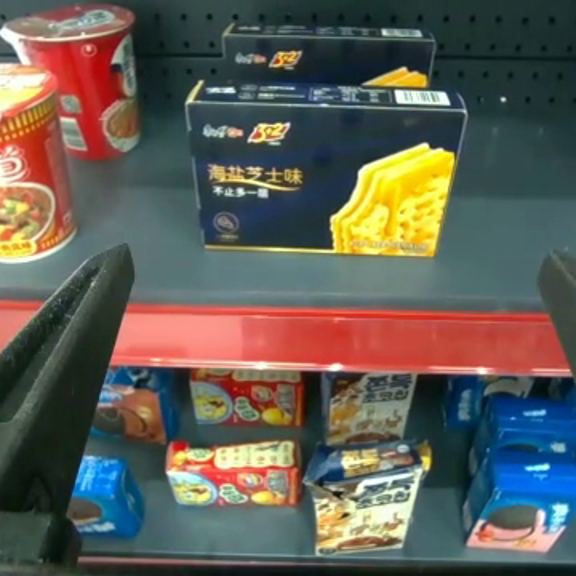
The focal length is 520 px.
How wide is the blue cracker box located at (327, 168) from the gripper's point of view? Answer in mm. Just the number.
101
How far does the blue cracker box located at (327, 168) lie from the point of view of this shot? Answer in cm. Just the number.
30.4
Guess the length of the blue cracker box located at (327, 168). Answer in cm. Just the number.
15.3
